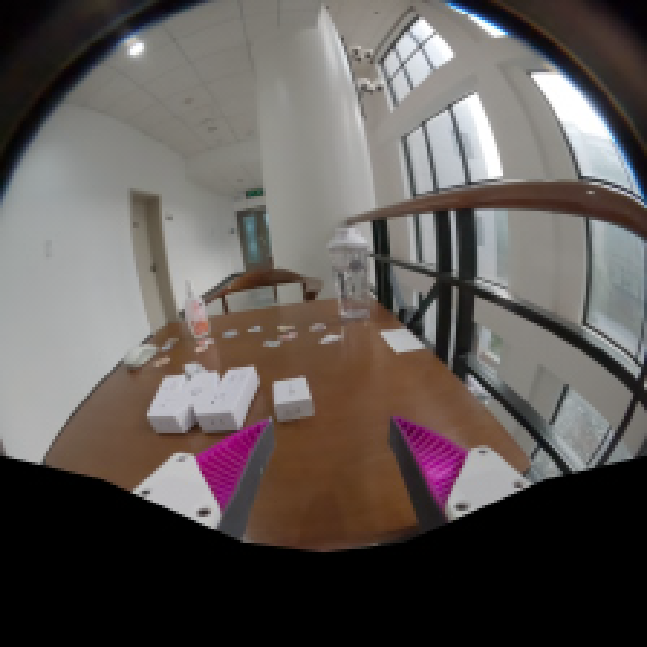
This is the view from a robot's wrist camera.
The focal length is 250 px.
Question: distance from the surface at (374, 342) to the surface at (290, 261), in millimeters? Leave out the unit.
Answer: 1372

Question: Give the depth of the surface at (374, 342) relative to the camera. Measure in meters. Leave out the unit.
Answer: 0.470

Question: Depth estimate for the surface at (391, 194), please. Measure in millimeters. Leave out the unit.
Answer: 6119

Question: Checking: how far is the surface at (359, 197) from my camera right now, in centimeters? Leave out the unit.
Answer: 157.4

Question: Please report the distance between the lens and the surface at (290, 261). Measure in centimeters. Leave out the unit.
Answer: 171.8

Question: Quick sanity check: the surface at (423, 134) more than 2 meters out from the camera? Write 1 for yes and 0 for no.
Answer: 1

